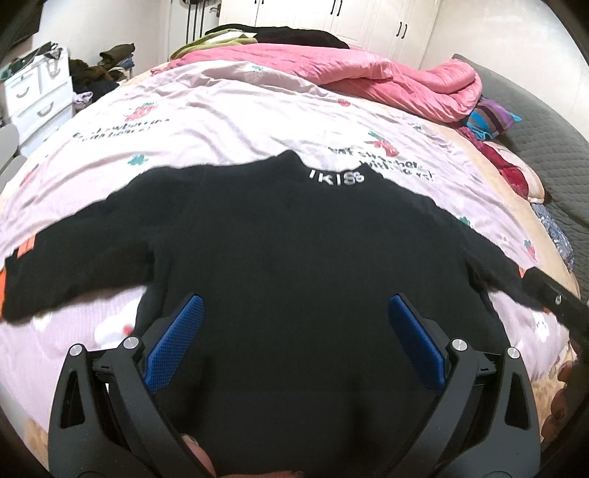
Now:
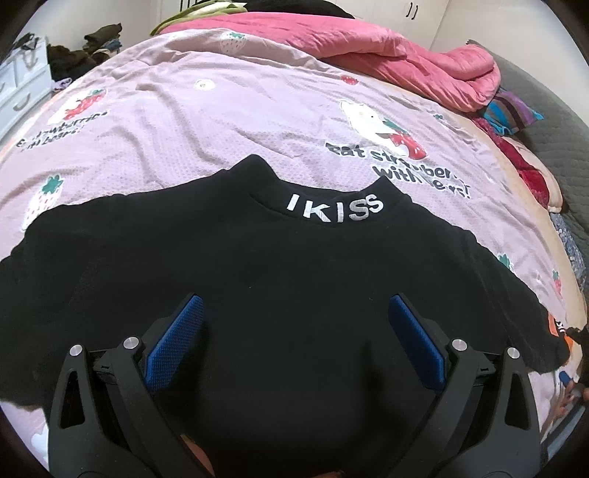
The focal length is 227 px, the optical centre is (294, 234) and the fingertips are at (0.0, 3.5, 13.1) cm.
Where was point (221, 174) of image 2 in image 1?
[272, 158]
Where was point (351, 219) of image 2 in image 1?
[344, 183]
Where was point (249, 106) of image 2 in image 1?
[276, 123]
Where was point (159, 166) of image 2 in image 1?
[229, 154]
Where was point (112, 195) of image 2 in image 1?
[204, 165]
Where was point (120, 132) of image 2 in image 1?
[191, 132]
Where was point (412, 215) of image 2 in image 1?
[383, 185]
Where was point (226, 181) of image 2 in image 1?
[275, 162]
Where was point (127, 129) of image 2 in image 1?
[196, 131]
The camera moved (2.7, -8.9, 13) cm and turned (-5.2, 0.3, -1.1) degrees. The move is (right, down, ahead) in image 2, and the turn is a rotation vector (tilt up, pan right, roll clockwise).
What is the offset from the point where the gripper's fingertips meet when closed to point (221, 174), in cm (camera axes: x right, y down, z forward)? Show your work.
Match in image 1: (272, 158)
Lens distortion: small
Without the rotation = (272, 158) rotated by (5.2, -0.3, 1.1) degrees = (272, 134)
Shift in x = 272 − 221 = 51 px
Pixels from centre = 272 − 294 = -22 px
Depth = (focal length × move right − pixels from centre × move ahead) / shift = (227 × 2.7 − (-22) × 13) / 51 = (612.9 − (-286)) / 51 = 898.9 / 51 = 17.6 cm
Right of the camera ≈ -6.0 cm
Down from the camera ≈ -4.9 cm
From the fingertips = (right, down, depth) − fingertips = (-6.0, -4.9, 17.6) − (0.0, 3.5, 13.1) = (-6.0, -8.4, 4.5) cm
Is that point where the fingertips would close? no
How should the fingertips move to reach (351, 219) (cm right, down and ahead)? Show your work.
Match in image 1: (344, 183)
Lens distortion: small
Without the rotation = (344, 183) rotated by (5.2, -0.3, 1.1) degrees = (345, 162)
Shift in y = 162 − 219 = -57 px
Pixels from centre = 162 − 234 = -72 px
Depth = (focal length × move down − pixels from centre × move ahead) / shift = (227 × (-8.9) − (-72) × 13) / (-57) = (-2020.3 − (-936)) / (-57) = -1084.3 / (-57) = 19.0 cm
Right of the camera ≈ 4.9 cm
Down from the camera ≈ -1.3 cm
From the fingertips = (right, down, depth) − fingertips = (4.9, -1.3, 19.0) − (0.0, 3.5, 13.1) = (4.9, -4.8, 5.9) cm
Is that point where the fingertips would close? no
